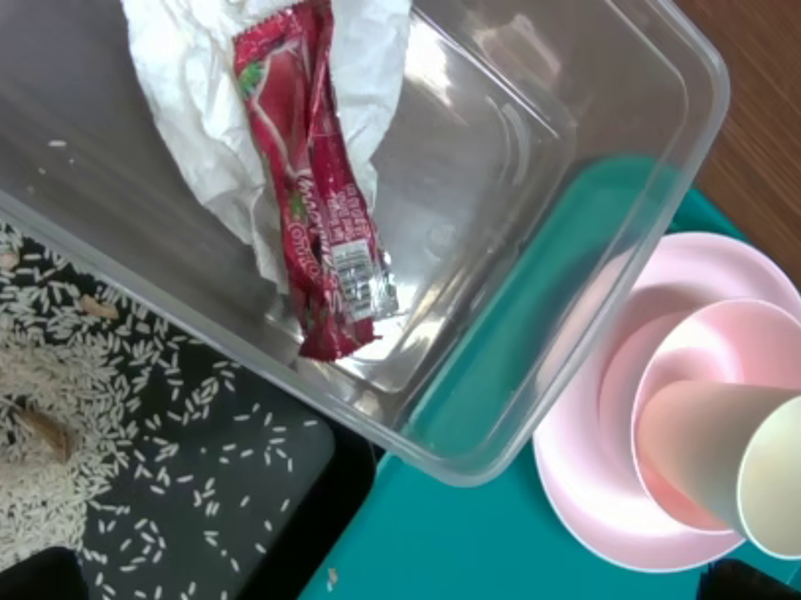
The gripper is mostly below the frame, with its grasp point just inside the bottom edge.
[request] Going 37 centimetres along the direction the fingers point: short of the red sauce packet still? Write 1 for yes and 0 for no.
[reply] 0
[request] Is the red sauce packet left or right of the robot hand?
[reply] Left
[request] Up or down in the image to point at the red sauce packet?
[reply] Up
